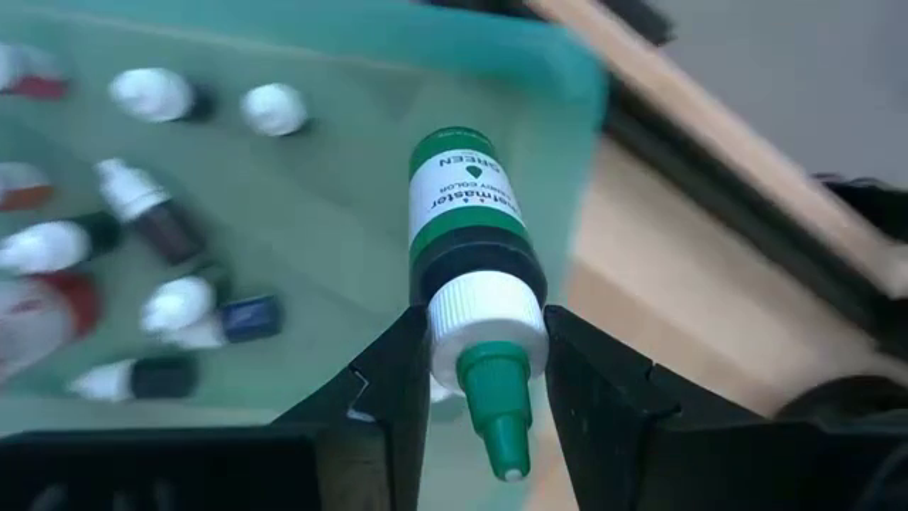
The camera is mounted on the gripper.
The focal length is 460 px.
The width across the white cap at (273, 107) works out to 20 millimeters.
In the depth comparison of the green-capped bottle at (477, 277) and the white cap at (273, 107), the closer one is the green-capped bottle.
